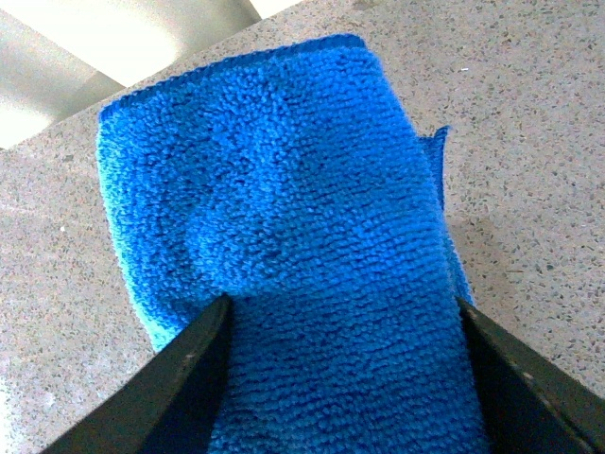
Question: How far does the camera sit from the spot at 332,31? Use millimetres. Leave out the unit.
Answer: 278

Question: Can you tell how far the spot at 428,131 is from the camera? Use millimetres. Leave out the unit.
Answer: 241

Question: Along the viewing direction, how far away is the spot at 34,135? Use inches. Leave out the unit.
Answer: 14.1

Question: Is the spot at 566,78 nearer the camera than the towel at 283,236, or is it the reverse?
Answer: towel at 283,236

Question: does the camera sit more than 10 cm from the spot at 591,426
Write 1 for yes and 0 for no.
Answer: 0

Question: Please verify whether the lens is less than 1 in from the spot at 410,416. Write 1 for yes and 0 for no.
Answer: 0

